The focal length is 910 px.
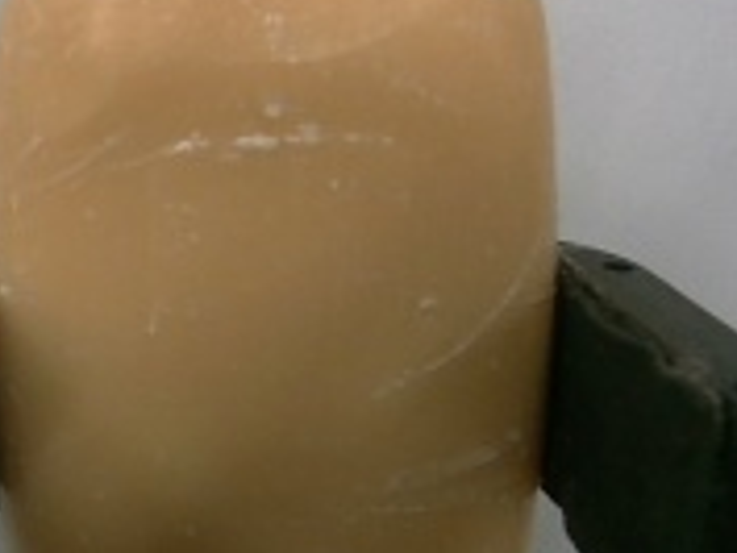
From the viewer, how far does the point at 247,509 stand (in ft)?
0.263

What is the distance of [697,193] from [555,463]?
56mm

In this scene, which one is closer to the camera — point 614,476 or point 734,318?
point 614,476

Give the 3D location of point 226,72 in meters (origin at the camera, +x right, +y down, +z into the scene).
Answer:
(-0.012, -0.017, 0.075)

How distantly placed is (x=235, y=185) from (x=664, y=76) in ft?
0.264

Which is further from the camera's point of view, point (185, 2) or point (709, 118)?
point (709, 118)

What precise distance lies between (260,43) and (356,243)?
19 mm

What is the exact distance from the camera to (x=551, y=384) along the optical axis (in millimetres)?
97

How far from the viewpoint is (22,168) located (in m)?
0.077

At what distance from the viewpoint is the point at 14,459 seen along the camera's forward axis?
84 millimetres

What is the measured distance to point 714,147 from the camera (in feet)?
0.447

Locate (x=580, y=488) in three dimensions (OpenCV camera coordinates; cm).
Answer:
(1.9, 2.0, 9.2)

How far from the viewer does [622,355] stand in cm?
8.6

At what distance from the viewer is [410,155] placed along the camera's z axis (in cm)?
8.0

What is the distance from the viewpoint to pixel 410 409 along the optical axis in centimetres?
8.3

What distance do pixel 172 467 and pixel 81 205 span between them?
0.080 feet

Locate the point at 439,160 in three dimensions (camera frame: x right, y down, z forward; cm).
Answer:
(0.6, -1.0, 8.1)

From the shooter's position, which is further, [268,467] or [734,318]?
[734,318]

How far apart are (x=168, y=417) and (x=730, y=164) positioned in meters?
0.093

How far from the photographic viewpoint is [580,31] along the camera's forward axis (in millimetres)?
132

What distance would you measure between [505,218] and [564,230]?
0.049 meters
